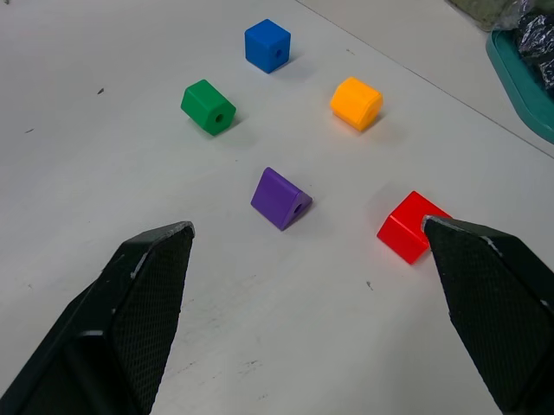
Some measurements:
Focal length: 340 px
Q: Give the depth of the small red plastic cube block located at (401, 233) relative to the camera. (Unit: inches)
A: about 8.0 in
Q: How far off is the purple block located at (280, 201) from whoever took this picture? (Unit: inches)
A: about 8.3 in
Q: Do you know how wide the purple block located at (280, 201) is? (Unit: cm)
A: about 3.3 cm
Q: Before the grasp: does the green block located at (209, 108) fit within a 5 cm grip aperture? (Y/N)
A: Y
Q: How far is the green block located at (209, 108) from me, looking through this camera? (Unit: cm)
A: about 24.1 cm
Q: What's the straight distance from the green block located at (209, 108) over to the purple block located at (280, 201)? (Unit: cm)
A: about 8.8 cm
